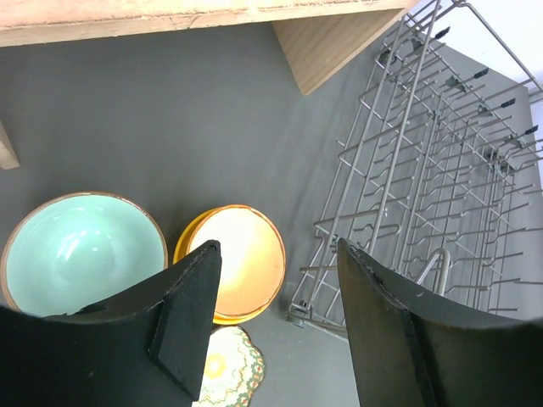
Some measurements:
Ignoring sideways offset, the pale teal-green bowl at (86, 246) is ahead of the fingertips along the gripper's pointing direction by 9 centimeters.
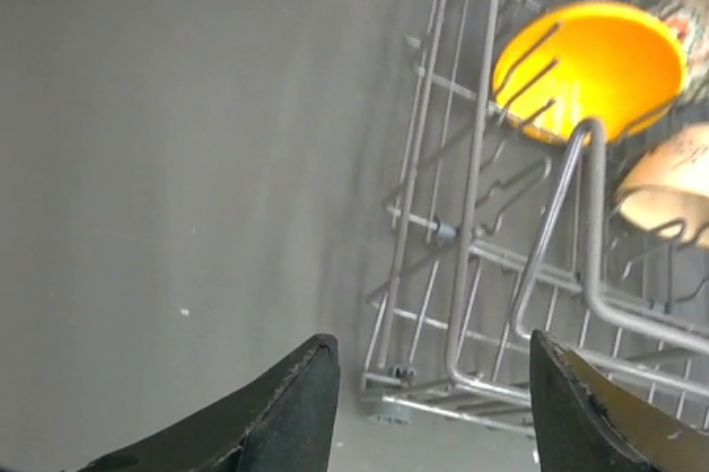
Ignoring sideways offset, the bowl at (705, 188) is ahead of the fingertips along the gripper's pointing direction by 20 centimeters.
